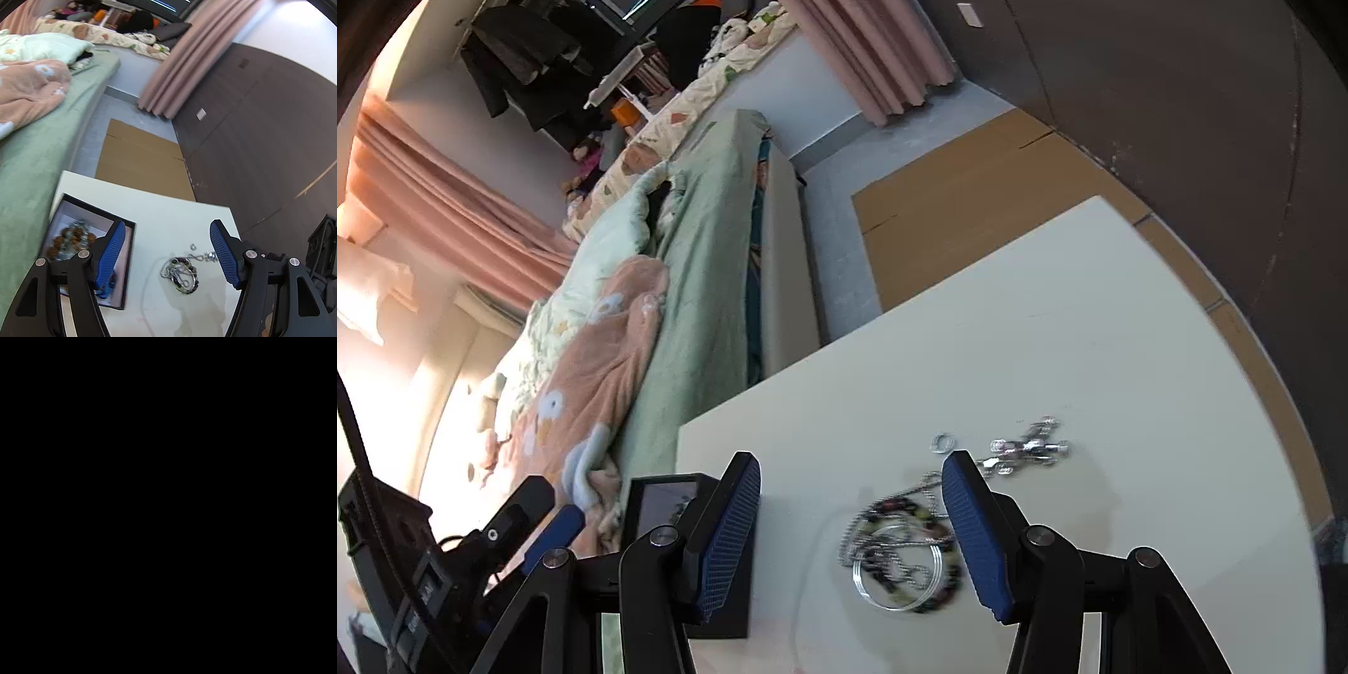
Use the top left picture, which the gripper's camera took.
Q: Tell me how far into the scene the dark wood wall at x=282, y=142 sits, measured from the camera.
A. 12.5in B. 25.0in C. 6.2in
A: B
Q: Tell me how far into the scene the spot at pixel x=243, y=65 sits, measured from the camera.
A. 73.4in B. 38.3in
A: B
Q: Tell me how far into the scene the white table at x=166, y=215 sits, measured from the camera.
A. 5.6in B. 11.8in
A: B
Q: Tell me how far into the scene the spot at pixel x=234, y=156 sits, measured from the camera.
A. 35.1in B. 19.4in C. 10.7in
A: A
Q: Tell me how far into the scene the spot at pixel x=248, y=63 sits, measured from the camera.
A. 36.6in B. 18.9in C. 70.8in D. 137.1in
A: A
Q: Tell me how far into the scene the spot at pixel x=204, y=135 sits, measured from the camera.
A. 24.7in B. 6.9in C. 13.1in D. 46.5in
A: D
